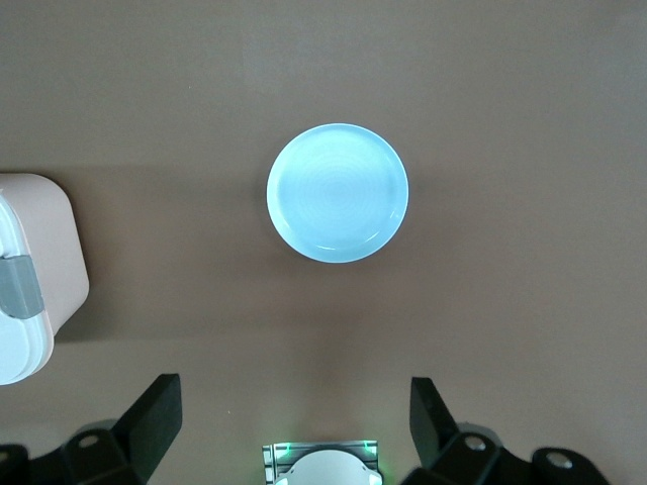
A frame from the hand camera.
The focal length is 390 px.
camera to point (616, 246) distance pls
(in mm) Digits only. 563
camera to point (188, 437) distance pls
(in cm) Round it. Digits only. 65
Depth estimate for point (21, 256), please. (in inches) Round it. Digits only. 15
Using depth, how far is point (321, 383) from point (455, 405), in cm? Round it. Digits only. 23
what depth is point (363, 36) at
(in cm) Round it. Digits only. 46
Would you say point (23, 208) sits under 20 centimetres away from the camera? no
